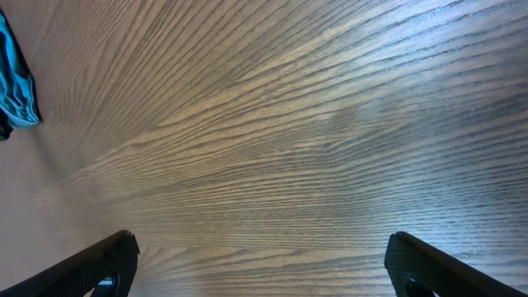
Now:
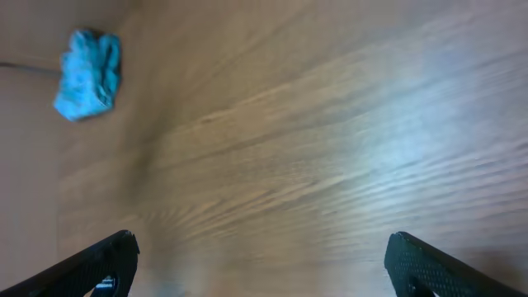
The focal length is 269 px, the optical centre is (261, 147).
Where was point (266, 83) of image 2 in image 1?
[195, 90]
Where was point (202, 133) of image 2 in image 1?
[139, 160]
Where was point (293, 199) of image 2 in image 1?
[275, 266]
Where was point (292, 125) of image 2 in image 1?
[250, 164]
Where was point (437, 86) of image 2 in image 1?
out of view
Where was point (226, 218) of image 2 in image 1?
[200, 269]
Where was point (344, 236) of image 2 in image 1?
out of view
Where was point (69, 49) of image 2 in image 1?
out of view
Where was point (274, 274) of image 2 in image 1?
out of view
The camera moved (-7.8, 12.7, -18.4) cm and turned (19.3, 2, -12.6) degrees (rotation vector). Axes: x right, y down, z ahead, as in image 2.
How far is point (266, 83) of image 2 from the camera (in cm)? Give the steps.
Match in image 1: (195, 90)
Lens distortion: small
With the camera's turn undone = (195, 90) rotated by (-19.3, -2, 12.6) degrees = (191, 167)
Parallax in y = 167 − 83 = 84 px
Pixels from centre = 167 − 147 = 20 px
Depth = (focal length × move down − pixels from centre × move ahead) / parallax = (269 × 12.7 − 20 × (-18.4)) / 84 = (3416.3 − (-368)) / 84 = 3784.3 / 84 = 45.1 cm
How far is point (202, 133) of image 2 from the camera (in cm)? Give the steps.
Match in image 1: (139, 160)
Lens distortion: small
With the camera's turn undone = (139, 160) rotated by (-19.3, -2, 12.6) degrees = (109, 225)
Parallax in x = 109 − 202 = -93 px
Pixels from centre = 109 − 261 = -152 px
Depth = (focal length × move right − pixels from centre × move ahead) / parallax = (269 × (-7.8) − (-152) × (-18.4)) / (-93) = (-2098.2 − 2796.8) / (-93) = -4895 / (-93) = 52.6 cm
